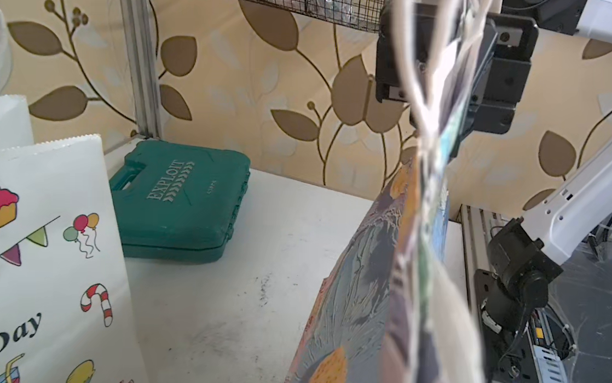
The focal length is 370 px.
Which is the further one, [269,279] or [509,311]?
[269,279]

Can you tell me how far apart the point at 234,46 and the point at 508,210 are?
664 millimetres

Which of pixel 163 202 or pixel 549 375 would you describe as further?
pixel 163 202

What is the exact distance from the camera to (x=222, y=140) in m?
0.902

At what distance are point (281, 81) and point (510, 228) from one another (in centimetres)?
53.5

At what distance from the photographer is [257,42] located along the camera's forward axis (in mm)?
775

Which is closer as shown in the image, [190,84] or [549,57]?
[549,57]

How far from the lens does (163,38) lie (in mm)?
839

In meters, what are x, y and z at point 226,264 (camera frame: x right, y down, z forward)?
(-0.109, 0.101, 0.570)

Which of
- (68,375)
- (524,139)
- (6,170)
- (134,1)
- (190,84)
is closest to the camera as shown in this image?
(6,170)

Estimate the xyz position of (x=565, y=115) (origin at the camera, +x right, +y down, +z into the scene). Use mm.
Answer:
(499, -138, 626)

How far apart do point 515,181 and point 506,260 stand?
0.345 metres

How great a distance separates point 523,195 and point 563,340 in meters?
0.331

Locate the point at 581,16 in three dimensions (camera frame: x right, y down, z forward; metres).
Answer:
(0.233, -0.141, 0.275)

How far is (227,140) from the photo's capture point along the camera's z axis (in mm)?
897

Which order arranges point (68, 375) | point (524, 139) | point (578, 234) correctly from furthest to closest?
point (524, 139) > point (578, 234) > point (68, 375)

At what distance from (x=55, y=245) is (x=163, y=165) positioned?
398 millimetres

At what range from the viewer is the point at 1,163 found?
9.52 inches

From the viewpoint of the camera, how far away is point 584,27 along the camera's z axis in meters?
0.279

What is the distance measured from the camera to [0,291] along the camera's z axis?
262 millimetres

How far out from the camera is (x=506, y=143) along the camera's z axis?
687 mm

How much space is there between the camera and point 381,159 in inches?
31.25

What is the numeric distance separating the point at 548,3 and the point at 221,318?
475 mm
